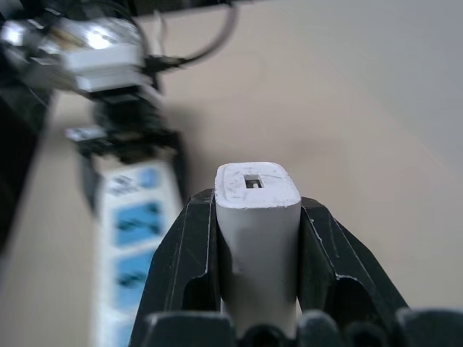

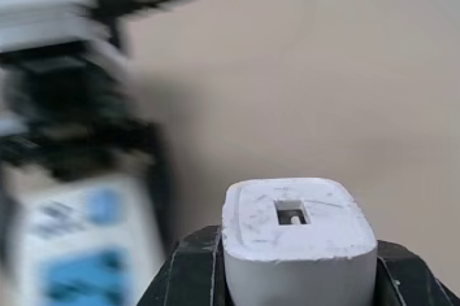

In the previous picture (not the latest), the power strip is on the left.
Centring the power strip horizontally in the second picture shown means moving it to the right.
